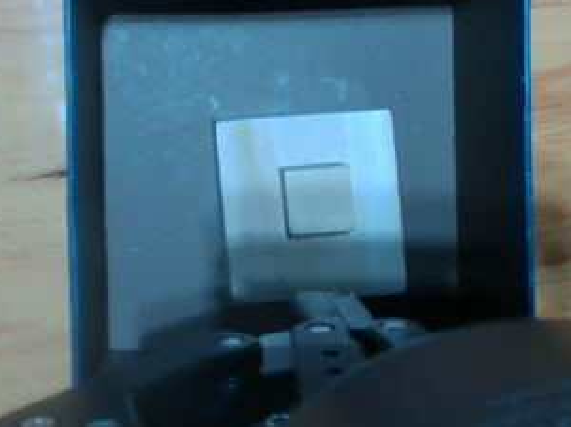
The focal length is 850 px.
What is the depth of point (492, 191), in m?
0.301
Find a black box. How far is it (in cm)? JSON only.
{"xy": [212, 38], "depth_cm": 34.1}
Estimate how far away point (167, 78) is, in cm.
34.1
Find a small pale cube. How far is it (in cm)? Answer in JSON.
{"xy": [316, 186], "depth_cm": 27.4}
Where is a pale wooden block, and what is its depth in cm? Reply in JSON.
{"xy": [284, 152], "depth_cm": 27.8}
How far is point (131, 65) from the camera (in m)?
0.341
